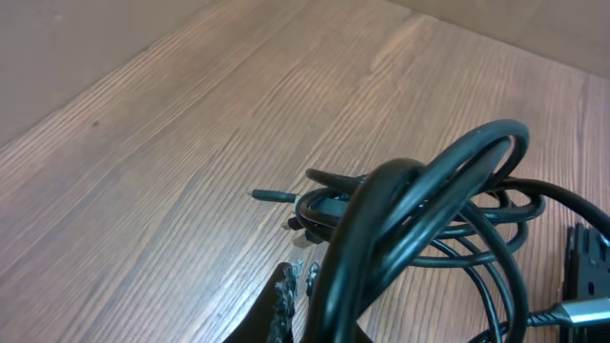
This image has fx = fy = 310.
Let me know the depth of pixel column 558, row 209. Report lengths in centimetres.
44.9 centimetres
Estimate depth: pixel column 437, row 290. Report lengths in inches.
14.7 inches
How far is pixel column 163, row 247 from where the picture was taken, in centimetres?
37.7 centimetres
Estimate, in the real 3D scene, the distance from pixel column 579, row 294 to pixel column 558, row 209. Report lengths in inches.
5.5 inches
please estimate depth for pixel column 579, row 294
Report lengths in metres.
0.355 metres
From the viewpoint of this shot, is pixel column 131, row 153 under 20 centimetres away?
no
